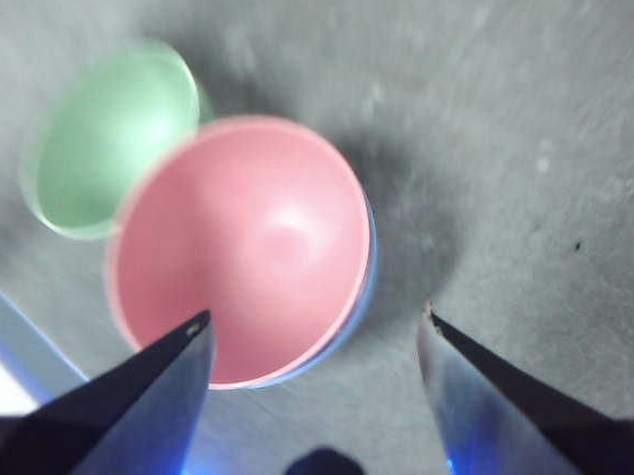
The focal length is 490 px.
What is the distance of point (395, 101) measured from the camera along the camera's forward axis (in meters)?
0.359

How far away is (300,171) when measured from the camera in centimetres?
31.2

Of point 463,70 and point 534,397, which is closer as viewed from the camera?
point 534,397

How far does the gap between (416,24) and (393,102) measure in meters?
0.067

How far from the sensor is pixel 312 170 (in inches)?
11.97

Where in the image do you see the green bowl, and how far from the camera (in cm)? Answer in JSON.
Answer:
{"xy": [113, 154], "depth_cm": 41.5}

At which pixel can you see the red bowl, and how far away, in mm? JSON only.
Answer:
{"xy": [244, 246], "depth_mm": 350}

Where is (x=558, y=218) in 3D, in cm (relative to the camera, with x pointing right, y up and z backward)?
(14.7, 1.2, -30.1)

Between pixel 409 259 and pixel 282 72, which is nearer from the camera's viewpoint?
pixel 409 259

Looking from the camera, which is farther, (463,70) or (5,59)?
(5,59)

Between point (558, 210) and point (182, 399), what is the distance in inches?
10.80

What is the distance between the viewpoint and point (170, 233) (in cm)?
31.5

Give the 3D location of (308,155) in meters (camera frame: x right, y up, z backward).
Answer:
(-0.005, 0.049, -0.293)

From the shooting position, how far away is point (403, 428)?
0.301m

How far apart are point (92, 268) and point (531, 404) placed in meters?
0.406

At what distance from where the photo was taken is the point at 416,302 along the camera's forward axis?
12.49 inches

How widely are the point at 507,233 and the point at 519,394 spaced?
9.53 inches

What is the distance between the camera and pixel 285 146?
0.972ft

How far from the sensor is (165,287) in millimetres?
308
